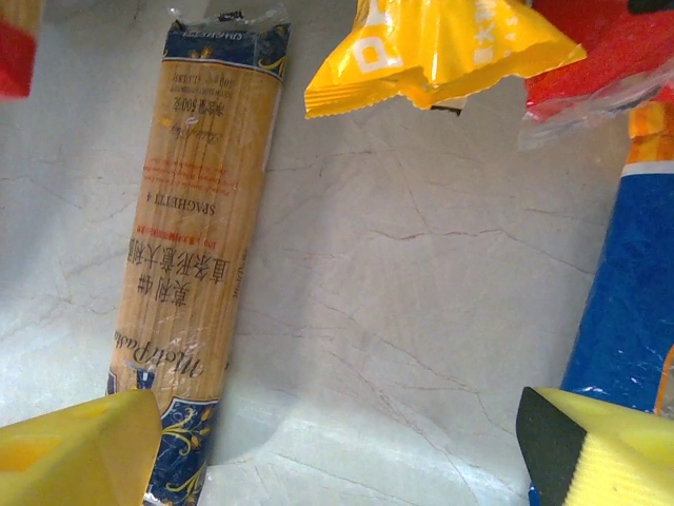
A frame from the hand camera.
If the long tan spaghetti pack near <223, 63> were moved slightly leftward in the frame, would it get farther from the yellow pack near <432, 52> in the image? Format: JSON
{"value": "yes"}
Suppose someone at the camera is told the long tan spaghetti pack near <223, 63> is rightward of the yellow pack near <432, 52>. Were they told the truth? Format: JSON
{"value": "no"}
